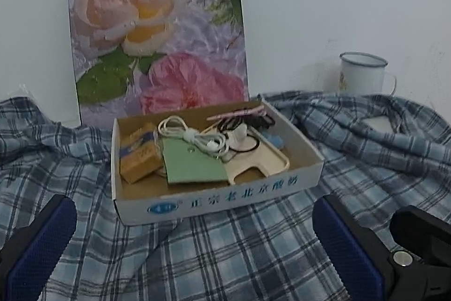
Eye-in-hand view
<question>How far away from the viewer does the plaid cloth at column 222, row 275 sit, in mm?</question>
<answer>I'd estimate 224 millimetres.</answer>
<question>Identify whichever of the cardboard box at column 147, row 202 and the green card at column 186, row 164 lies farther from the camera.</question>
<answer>I think the green card.</answer>
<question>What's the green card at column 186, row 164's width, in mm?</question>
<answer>Best guess: 64 millimetres.</answer>
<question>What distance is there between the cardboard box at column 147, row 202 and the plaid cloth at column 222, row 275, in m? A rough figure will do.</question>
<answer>Roughly 0.10 metres in a straight line.</answer>
